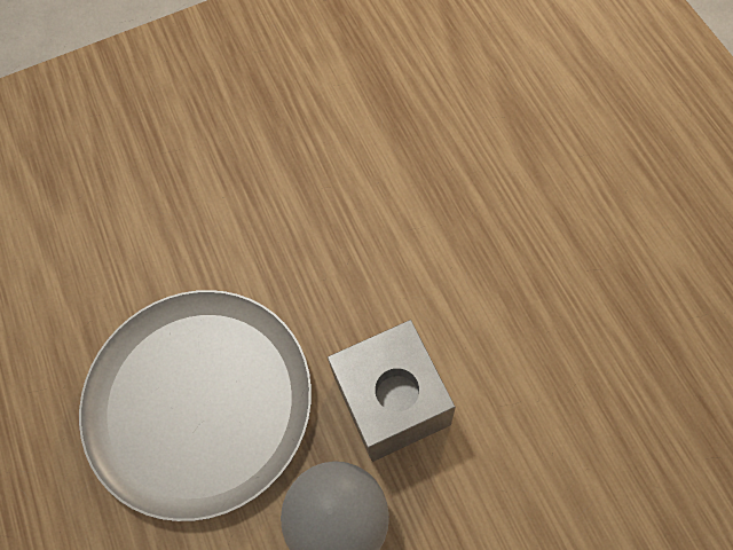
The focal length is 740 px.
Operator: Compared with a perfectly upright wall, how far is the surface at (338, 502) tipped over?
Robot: 78°.
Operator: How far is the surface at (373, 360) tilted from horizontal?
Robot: 0°.
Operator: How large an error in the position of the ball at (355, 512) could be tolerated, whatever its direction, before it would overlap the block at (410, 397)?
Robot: 1 cm.
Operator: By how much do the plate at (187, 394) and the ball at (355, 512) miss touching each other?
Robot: 2 cm.
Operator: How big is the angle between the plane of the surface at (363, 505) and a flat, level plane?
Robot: 37°.
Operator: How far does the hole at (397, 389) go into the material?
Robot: 2 cm.
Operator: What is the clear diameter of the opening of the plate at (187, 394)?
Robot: 16 cm.
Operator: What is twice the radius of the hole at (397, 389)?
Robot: 3 cm.
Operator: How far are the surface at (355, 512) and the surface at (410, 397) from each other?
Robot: 9 cm.
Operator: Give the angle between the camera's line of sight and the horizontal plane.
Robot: 66°.
